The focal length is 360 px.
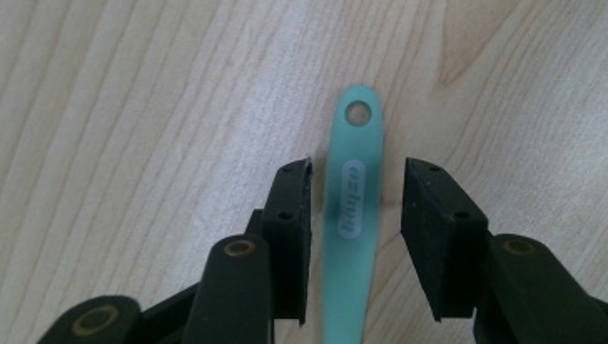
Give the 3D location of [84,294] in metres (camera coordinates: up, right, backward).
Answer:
(-0.044, -0.079, -0.133)

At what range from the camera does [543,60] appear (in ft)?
0.353

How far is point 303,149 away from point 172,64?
0.051 metres

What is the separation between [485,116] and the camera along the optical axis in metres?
0.112

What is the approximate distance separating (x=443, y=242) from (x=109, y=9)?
0.123 meters

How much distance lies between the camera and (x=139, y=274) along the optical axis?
0.427 ft

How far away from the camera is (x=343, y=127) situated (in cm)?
11.3

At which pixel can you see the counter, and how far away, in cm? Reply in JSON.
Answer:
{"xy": [134, 94], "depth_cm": 12.2}

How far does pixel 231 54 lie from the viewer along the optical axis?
0.117 metres

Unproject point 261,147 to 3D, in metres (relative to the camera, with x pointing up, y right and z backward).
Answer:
(0.008, -0.014, -0.120)

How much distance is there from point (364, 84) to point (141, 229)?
0.091 meters

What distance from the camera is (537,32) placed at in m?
0.107

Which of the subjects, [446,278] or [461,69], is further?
[461,69]

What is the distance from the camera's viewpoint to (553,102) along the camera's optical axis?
4.28 inches

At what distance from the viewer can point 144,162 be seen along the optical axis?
0.125 m

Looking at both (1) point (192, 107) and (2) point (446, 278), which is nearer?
(2) point (446, 278)

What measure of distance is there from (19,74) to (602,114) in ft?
0.623

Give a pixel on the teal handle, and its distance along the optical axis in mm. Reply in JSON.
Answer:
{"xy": [351, 244], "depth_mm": 114}

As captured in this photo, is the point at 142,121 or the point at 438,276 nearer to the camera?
the point at 438,276
